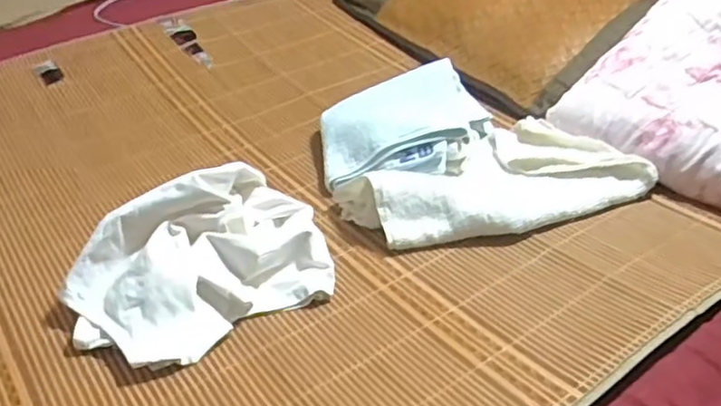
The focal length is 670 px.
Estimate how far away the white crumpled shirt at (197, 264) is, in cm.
64.2
